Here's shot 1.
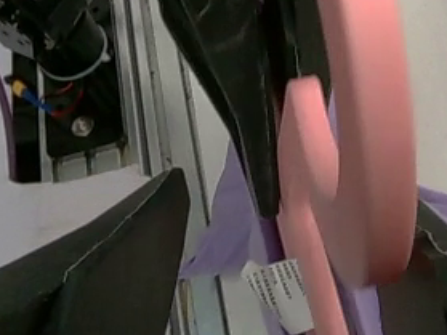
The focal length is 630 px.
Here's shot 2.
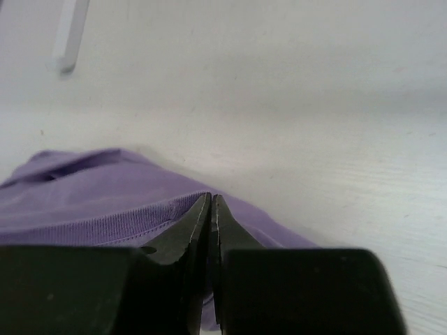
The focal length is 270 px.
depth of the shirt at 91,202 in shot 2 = 0.26 meters
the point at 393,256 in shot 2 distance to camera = 0.19 meters
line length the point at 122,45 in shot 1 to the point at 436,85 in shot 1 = 0.29 meters
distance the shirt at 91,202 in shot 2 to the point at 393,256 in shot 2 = 0.26 meters
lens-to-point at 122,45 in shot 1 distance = 0.60 meters
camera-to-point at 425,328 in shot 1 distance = 0.09 meters
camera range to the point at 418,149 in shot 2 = 0.20 meters
